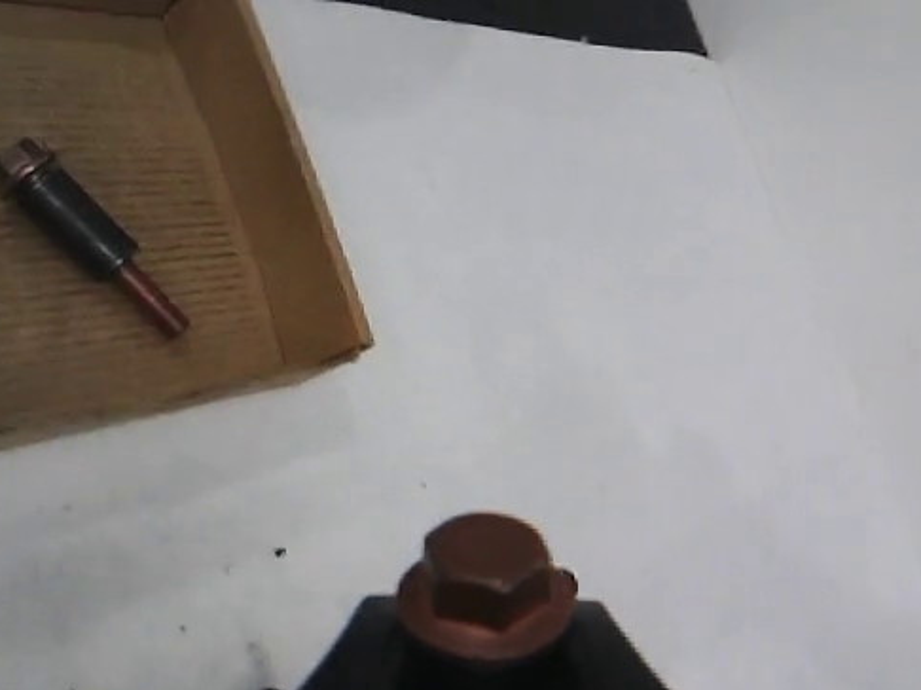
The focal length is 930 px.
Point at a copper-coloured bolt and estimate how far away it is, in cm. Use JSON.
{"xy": [486, 596], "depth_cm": 9.8}
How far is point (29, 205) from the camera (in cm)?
27.5
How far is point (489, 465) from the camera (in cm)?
39.0
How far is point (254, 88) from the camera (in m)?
0.337
